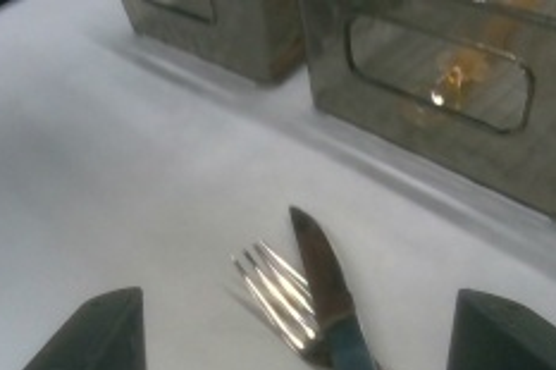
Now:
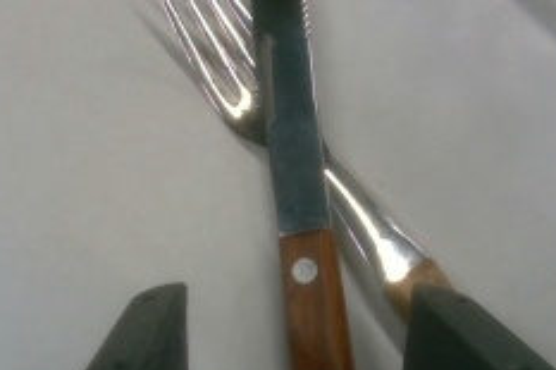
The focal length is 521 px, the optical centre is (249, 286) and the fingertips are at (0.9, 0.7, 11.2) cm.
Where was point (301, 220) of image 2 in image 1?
out of view
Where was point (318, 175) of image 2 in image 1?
out of view
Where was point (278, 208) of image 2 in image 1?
out of view
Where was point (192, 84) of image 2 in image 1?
[271, 332]
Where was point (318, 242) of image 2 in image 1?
out of view
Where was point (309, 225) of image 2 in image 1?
out of view
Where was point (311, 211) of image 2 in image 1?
out of view
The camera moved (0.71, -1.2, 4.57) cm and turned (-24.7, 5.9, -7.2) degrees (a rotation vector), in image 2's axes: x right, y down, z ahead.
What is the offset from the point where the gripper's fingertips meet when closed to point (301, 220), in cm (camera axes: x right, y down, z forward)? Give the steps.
Same point in image 1: out of view, so can't triangulate
Estimated depth ≈ 12.3 cm
Right of the camera = (x - centre x) * depth / focal length = (301 - 249) * 12.3 / 521 = 1.2 cm
Down from the camera = (y - centre y) * depth / focal length = (220 - 286) * 12.3 / 521 = -1.6 cm
From the fingertips = (right, down, depth) - fingertips = (1.2, -1.6, 12.3) - (0.9, 0.7, 11.2) = (0.3, -2.3, 1.1) cm
Between the fingers? no
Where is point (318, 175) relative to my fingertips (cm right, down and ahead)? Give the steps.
Same point in image 1: out of view, so can't triangulate
Estimated depth ≈ 12.6 cm
Right of the camera = (x - centre x) * depth / focal length = (318 - 249) * 12.6 / 521 = 1.7 cm
Down from the camera = (y - centre y) * depth / focal length = (175 - 286) * 12.6 / 521 = -2.7 cm
From the fingertips = (right, down, depth) - fingertips = (1.7, -2.7, 12.6) - (0.9, 0.7, 11.2) = (0.8, -3.4, 1.4) cm
Between the fingers? no
